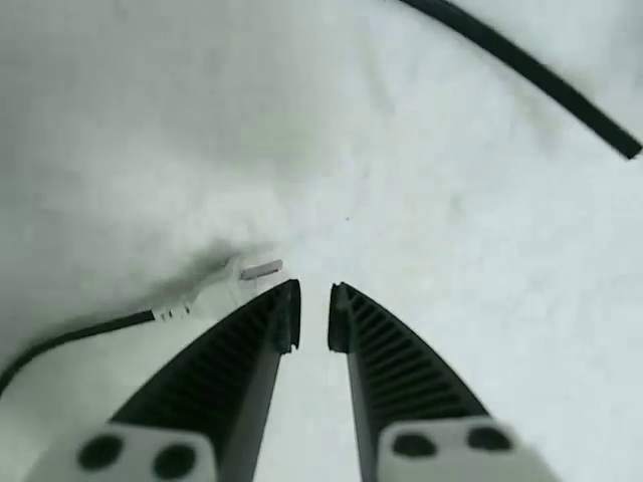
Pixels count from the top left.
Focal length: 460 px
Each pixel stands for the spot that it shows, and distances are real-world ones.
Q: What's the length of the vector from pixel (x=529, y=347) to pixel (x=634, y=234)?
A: Roughly 55 millimeters.
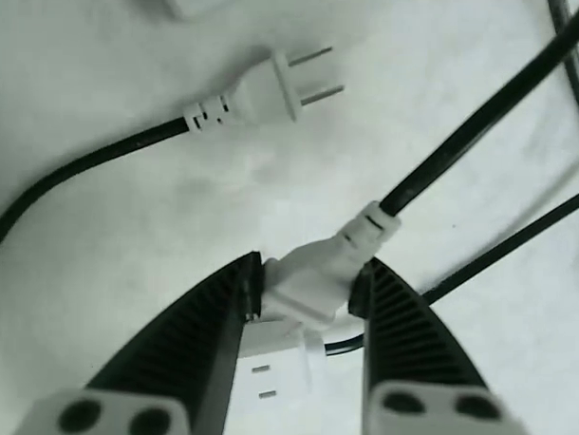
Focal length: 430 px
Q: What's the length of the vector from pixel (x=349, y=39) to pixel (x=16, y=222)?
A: Roughly 137 millimeters.
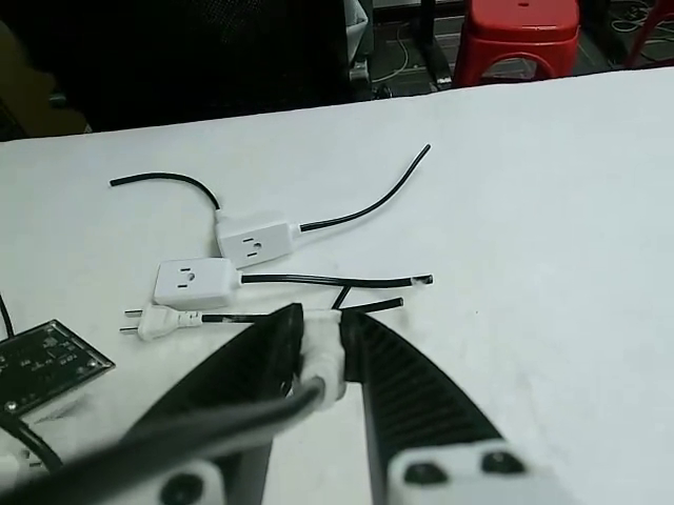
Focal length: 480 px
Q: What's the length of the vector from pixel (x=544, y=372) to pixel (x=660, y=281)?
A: Roughly 105 millimeters.
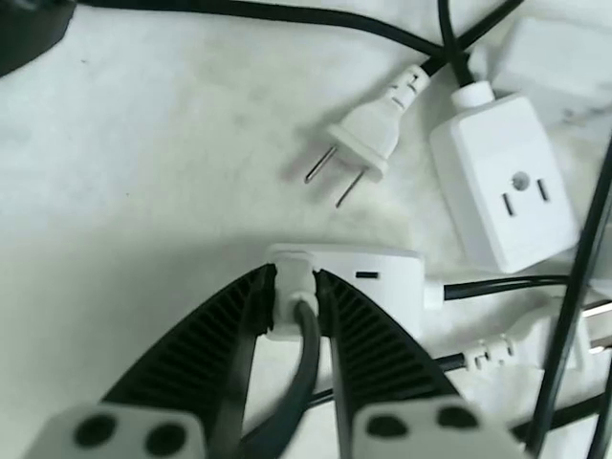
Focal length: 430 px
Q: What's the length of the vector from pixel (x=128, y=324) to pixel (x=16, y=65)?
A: Roughly 91 millimeters.
